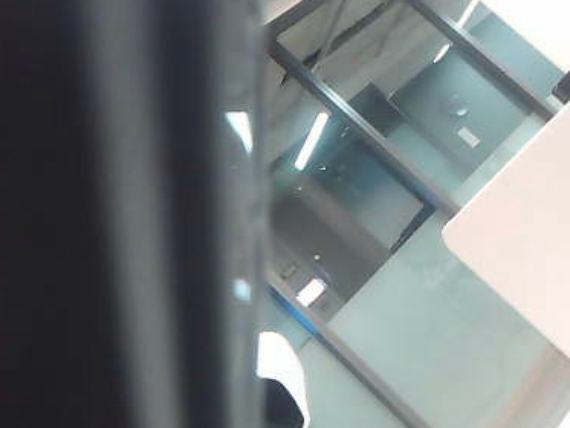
How far is the spot at (379, 295) to the spot at (317, 288)? Reply in plain English. The 3D distance between the spot at (379, 295) and the spot at (317, 288) comes to 0.32 m.
Say the depth of the spot at (404, 375). Reply in plain English. The estimated depth of the spot at (404, 375) from the camera is 3.26 m.
Find the distance between the spot at (379, 295) and the camera. Reply in plain English. From the viewpoint of this photo, the spot at (379, 295) is 3.35 m away.
What's the camera depth reading for the spot at (317, 288)? Reply in plain English. The scene depth at the spot at (317, 288) is 3.27 m.
What is the depth value of the spot at (391, 54)? Reply in plain English. Seen from the camera, the spot at (391, 54) lies at a depth of 3.66 m.
